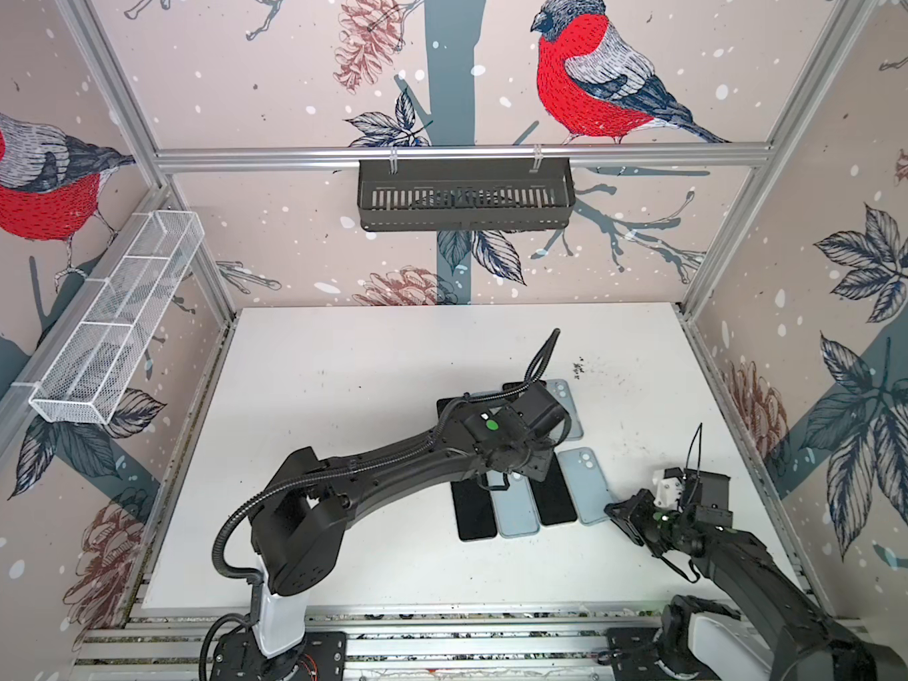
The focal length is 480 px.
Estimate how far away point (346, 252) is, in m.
1.166
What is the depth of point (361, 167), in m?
0.945
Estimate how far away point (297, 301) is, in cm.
129.7
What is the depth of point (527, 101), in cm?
92.1
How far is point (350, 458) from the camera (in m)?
0.506
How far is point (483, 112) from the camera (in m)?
0.937
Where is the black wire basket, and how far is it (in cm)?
(470, 198), 109.1 cm
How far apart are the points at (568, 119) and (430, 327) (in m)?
0.554
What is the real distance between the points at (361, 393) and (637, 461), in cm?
60.2
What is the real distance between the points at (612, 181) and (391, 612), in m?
0.954
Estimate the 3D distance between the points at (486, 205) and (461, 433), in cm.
67.3
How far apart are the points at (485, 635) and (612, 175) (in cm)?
92.0
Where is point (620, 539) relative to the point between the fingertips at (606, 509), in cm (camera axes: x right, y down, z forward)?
1.1, 4.0, -3.5
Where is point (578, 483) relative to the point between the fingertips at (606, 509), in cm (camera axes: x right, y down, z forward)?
-3.4, -3.1, 6.2
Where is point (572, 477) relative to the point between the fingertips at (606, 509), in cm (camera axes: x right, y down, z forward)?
-4.4, -4.2, 6.5
